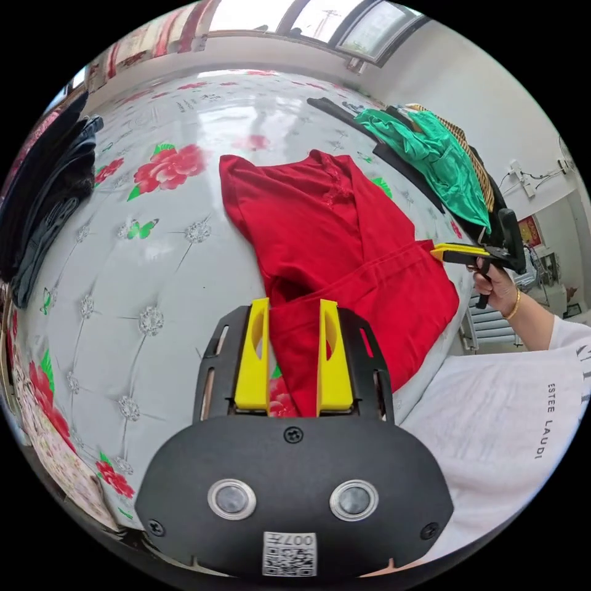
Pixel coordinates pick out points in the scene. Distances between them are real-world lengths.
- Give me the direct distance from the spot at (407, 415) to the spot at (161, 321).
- 338 millimetres
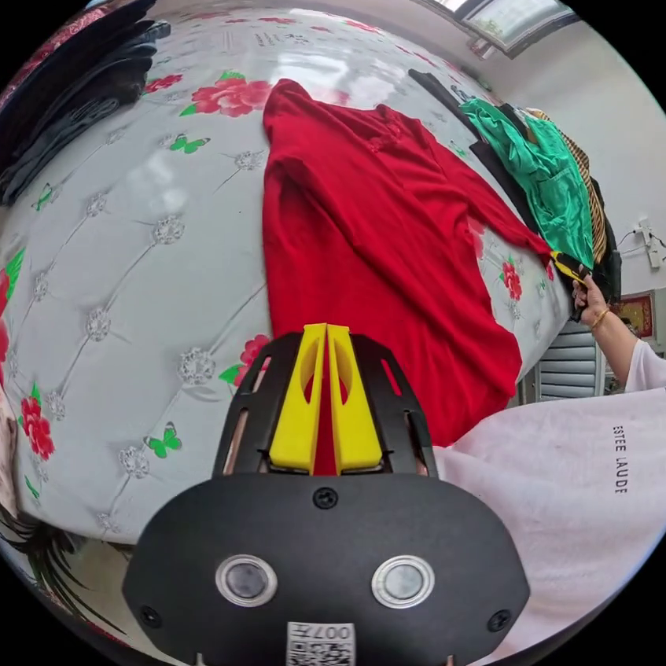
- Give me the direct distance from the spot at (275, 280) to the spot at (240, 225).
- 60 millimetres
